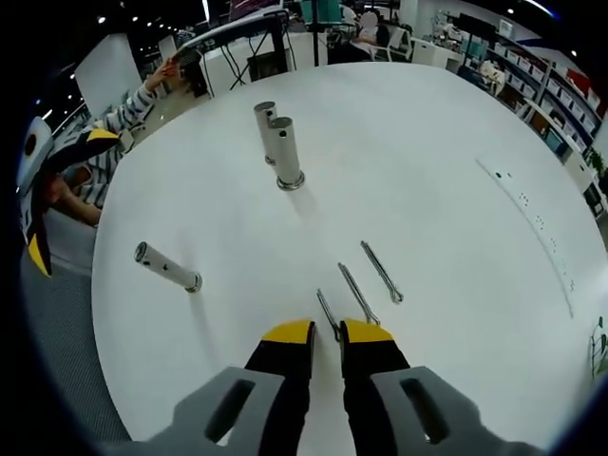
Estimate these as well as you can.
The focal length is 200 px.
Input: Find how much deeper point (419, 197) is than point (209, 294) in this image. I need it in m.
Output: About 0.034 meters.
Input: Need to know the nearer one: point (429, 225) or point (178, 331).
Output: Point (178, 331).
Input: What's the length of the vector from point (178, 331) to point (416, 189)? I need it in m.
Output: About 0.249 meters.
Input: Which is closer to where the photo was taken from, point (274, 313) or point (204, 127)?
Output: Point (274, 313).
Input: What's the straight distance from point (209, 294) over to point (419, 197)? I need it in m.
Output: About 0.202 meters.
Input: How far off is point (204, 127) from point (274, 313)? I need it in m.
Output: About 0.312 meters.
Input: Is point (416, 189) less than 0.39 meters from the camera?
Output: Yes.
